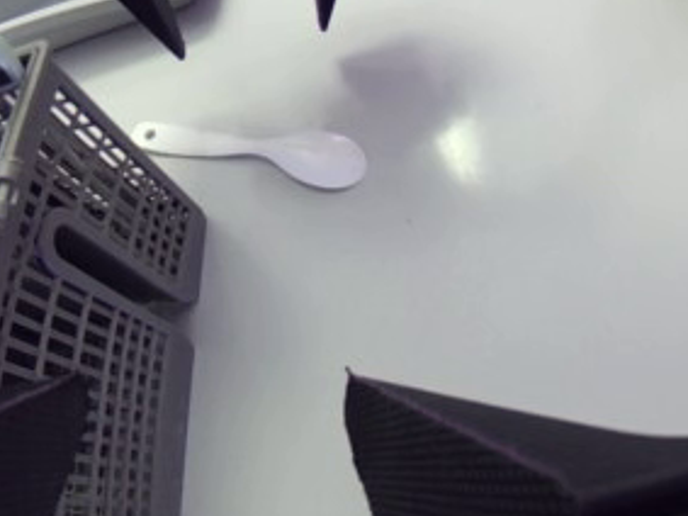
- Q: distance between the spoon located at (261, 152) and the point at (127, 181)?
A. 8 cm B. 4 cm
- A.
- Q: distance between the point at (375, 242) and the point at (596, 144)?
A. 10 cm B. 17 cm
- A.
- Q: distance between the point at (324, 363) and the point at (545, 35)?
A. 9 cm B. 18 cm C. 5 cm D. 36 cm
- B.
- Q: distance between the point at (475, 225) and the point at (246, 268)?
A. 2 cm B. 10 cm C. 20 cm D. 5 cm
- B.
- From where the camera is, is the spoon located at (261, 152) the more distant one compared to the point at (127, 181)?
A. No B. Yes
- B.
